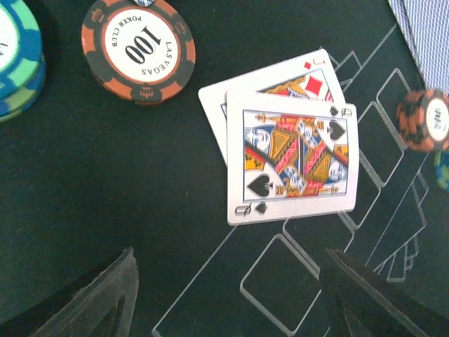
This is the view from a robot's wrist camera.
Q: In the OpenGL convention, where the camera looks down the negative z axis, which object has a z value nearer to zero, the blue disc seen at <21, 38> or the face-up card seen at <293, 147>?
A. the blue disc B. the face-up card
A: A.
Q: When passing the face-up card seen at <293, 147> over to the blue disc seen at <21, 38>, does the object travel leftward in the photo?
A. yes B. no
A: A.
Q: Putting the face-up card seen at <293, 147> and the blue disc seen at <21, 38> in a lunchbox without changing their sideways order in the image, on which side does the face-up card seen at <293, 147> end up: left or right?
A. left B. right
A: B.
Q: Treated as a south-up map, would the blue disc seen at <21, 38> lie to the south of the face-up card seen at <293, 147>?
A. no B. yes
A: B.
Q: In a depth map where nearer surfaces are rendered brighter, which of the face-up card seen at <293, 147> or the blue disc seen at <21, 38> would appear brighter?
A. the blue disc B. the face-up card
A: A.
